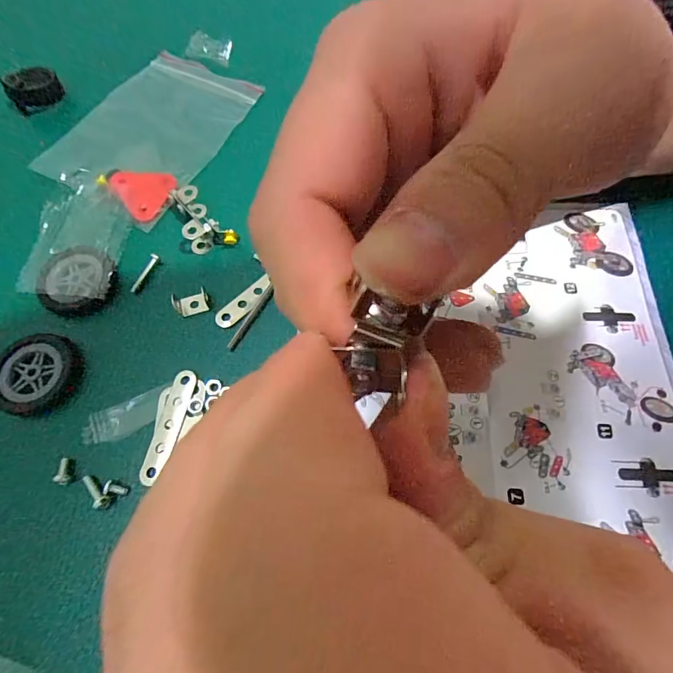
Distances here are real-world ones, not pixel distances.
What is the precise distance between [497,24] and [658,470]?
0.568 feet

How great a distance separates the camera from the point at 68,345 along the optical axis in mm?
188

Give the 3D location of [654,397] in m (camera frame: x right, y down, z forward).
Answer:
(0.137, 0.026, 0.174)

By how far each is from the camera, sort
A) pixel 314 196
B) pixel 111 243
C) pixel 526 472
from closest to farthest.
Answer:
pixel 314 196
pixel 526 472
pixel 111 243

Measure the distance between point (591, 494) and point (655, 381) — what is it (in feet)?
0.197

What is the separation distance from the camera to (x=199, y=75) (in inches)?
10.16

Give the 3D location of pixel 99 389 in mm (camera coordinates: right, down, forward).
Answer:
(-107, 24, 182)

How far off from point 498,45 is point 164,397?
170 millimetres

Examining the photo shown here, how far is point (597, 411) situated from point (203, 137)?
10.05 inches

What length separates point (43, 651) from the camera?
14.5 cm

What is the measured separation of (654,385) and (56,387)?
0.263 metres

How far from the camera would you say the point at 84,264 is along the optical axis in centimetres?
20.2

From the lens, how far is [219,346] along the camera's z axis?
0.189 metres

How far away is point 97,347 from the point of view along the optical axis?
0.622ft

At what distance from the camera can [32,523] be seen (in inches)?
6.64

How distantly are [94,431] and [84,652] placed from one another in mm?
80

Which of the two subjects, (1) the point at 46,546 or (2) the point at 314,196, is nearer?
(2) the point at 314,196

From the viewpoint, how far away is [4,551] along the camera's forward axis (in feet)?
0.523

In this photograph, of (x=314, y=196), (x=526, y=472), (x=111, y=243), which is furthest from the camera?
(x=111, y=243)

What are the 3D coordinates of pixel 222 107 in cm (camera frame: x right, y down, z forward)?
(-7.0, -14.2, 25.0)

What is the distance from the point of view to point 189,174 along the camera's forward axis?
22.5 centimetres

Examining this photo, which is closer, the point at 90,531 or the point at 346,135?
the point at 346,135

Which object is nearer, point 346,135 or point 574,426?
point 346,135
